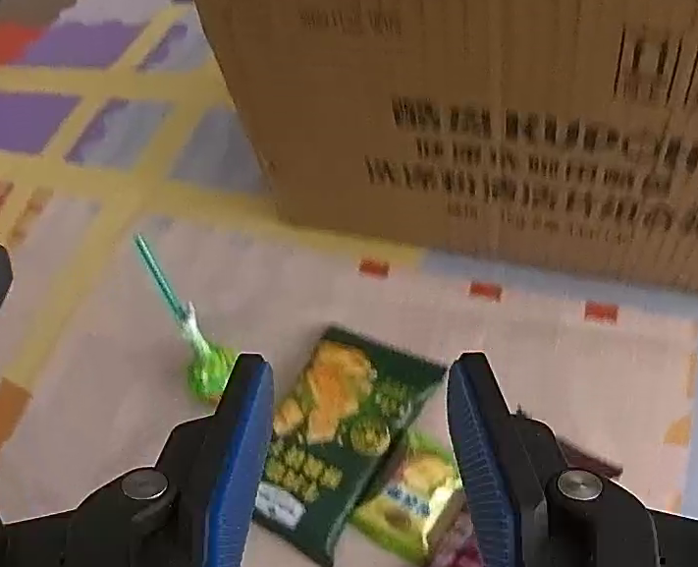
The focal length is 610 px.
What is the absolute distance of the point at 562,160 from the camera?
0.620ft

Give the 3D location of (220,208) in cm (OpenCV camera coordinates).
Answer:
(-6.7, -3.8, 30.7)

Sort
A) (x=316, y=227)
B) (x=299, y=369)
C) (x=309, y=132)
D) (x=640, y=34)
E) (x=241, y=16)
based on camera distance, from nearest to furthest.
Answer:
1. (x=640, y=34)
2. (x=241, y=16)
3. (x=309, y=132)
4. (x=299, y=369)
5. (x=316, y=227)

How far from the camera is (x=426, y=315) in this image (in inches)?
9.95

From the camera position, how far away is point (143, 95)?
37.7 cm

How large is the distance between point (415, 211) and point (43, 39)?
41.9cm

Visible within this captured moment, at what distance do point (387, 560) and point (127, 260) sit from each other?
194 mm

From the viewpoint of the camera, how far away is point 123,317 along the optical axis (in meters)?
0.28

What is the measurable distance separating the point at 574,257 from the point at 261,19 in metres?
0.15

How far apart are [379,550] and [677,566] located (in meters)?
0.15

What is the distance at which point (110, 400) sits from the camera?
0.839 ft

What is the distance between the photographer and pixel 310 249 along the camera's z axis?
0.28 m

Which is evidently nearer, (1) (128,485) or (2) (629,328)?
(1) (128,485)

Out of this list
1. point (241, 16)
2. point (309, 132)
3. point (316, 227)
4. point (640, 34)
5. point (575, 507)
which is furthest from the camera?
point (316, 227)

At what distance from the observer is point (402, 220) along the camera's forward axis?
25.4 cm

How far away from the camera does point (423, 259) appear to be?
0.875 feet

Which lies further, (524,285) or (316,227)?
(316,227)

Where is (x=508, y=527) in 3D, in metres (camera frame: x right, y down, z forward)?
(0.021, 0.033, 0.074)

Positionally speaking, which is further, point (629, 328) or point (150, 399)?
point (150, 399)

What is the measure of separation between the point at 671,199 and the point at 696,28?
72mm

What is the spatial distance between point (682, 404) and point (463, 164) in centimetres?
12.8

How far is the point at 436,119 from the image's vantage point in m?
0.19

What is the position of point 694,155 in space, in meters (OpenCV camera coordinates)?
(0.108, -0.037, 0.164)
